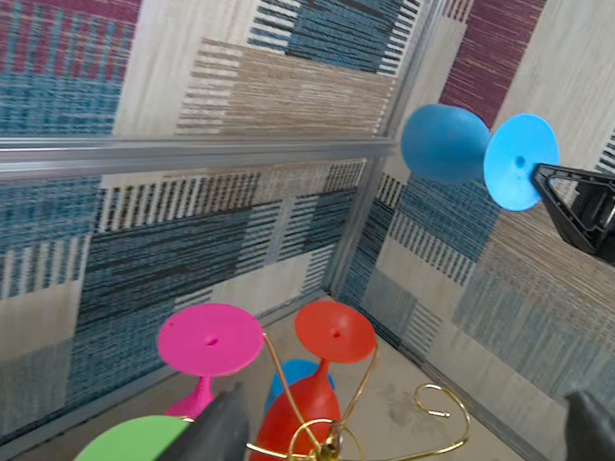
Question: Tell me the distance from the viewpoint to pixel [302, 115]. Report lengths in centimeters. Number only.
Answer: 73.9

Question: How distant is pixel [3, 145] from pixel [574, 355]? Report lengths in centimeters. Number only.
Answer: 88.0

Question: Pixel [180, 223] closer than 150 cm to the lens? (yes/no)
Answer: Yes.

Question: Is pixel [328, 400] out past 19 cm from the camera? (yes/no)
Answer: Yes.

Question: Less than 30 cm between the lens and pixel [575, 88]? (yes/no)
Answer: No.

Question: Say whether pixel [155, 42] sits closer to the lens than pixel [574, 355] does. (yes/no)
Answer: Yes.

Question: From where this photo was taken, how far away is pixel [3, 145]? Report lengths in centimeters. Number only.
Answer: 43.8

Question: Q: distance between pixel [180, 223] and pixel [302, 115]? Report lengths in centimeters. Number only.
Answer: 24.5

